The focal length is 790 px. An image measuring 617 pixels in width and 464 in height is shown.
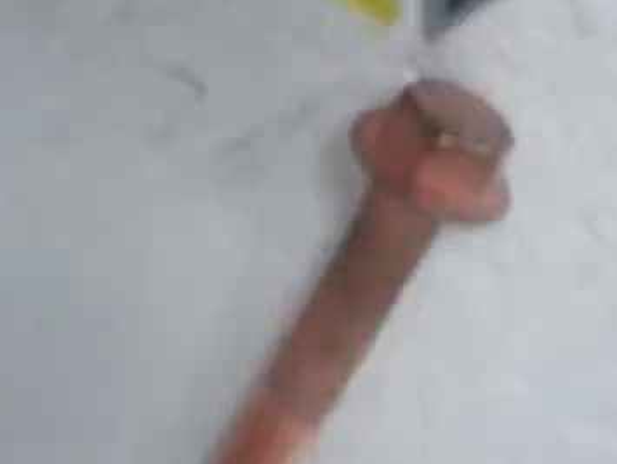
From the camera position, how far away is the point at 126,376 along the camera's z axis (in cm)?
18.4

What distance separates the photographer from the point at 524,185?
172 mm

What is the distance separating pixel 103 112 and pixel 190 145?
0.82 inches

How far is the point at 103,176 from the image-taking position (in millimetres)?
181

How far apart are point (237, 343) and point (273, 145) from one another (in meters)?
0.045

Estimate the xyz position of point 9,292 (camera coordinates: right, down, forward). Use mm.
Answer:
(-66, 13, 185)

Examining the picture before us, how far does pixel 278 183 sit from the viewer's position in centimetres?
17.7

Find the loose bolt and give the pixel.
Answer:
[360, 306]

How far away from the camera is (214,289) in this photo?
18.0cm

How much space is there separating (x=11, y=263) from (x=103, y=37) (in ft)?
0.178

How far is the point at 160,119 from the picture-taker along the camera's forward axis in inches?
7.05

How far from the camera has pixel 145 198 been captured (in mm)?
180

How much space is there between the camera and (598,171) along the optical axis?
6.71 inches

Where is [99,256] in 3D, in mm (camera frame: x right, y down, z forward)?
(-46, 5, 182)

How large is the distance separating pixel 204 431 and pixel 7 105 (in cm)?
8.5
